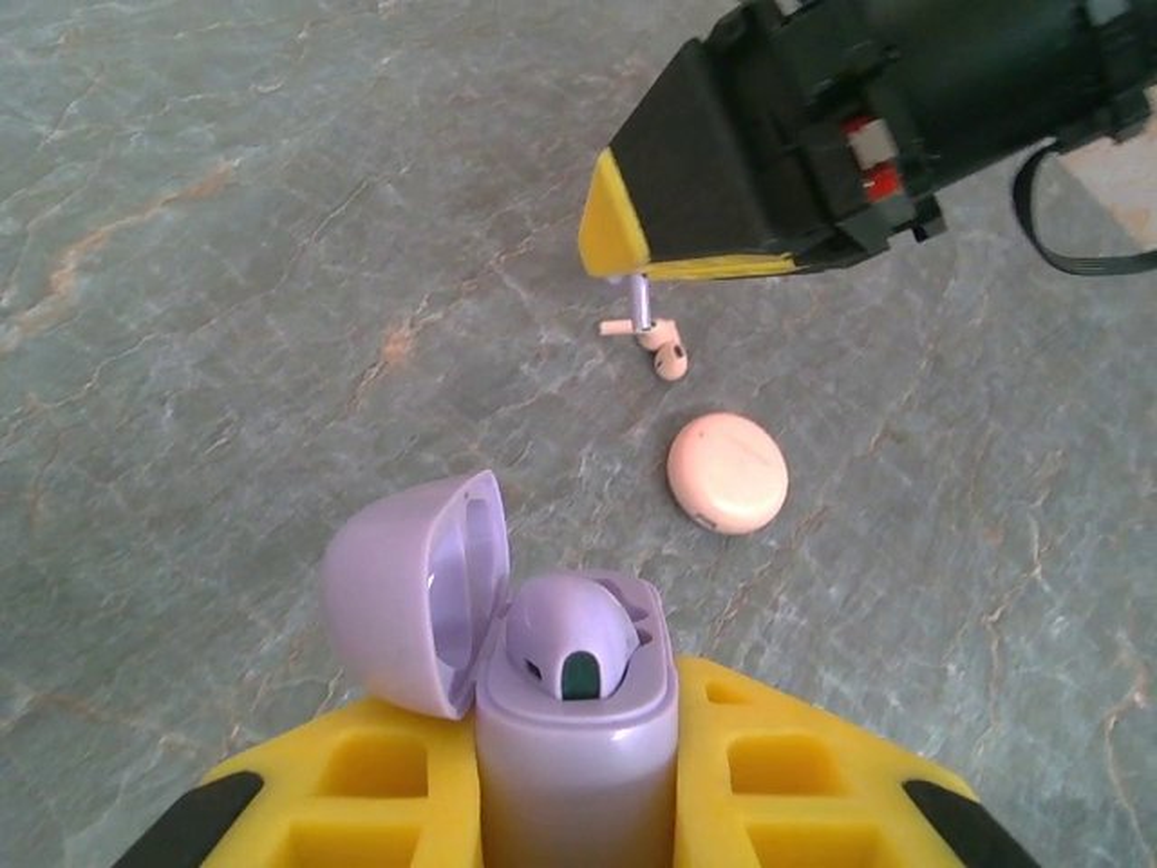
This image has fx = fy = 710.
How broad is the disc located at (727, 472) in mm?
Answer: 49
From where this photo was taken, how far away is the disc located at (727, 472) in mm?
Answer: 273
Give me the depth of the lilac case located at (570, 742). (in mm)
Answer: 61
